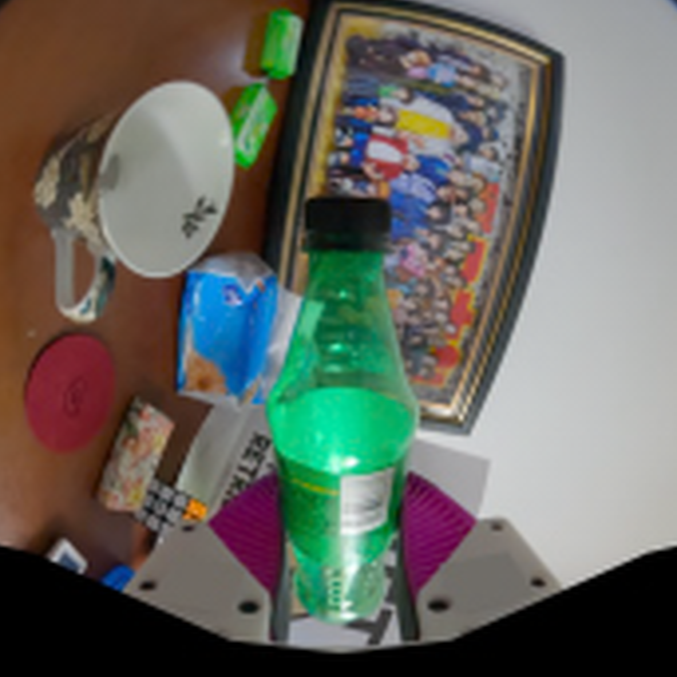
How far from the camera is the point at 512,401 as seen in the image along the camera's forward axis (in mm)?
531

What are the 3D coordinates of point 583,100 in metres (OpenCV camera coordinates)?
(0.373, -0.363, 0.317)

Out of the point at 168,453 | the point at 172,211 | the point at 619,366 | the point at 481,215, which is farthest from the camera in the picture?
the point at 619,366

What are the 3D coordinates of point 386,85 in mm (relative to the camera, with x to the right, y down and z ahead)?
(59, -317, 344)

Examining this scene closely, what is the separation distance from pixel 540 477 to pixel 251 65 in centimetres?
81.1

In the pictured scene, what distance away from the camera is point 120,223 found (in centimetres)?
15.8

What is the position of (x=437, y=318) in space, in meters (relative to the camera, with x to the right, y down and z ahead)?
(0.138, -0.028, 0.471)

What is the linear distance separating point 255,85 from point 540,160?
1.156 feet

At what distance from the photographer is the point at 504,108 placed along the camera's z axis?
0.341 meters

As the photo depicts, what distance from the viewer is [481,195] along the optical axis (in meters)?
0.396

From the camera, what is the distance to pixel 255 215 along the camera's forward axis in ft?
1.303

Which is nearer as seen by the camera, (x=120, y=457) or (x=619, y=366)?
(x=120, y=457)

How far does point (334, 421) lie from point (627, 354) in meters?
0.611

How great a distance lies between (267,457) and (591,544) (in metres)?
0.919

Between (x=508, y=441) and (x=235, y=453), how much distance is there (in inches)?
18.55

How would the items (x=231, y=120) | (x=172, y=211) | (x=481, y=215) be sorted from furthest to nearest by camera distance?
(x=481, y=215) → (x=231, y=120) → (x=172, y=211)

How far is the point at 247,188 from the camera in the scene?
0.360 metres

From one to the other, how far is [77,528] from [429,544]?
0.292m

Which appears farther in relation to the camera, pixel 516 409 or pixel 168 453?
pixel 516 409

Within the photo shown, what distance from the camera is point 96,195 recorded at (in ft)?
0.315

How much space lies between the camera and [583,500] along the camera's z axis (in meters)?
0.568

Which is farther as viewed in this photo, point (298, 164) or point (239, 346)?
point (298, 164)

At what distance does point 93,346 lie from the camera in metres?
0.204
